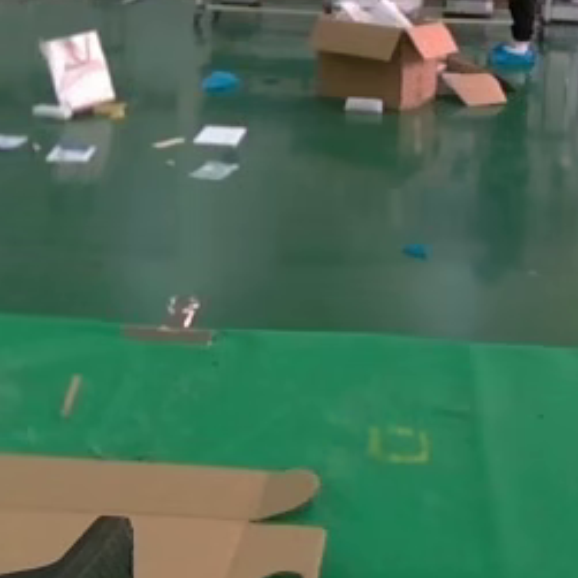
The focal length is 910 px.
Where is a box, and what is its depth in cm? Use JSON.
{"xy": [362, 61], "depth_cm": 415.7}
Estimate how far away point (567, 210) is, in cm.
330.0
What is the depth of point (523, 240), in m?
3.003
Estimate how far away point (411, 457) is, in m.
0.597
